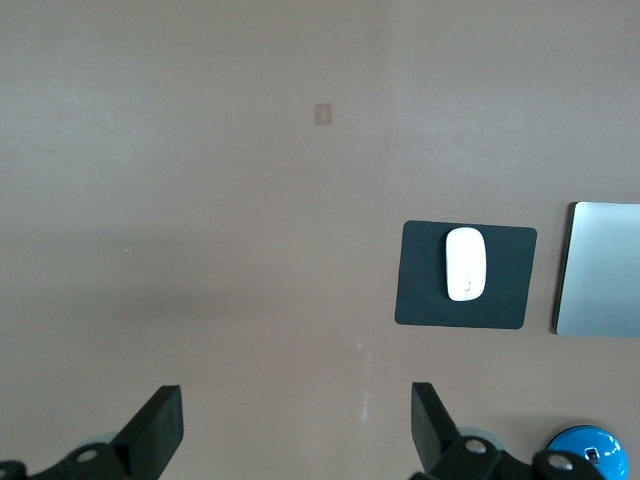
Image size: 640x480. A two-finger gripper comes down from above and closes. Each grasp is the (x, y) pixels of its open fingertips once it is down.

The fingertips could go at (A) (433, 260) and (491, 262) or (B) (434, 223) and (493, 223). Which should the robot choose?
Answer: A

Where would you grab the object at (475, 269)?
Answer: [[437, 264], [487, 261]]

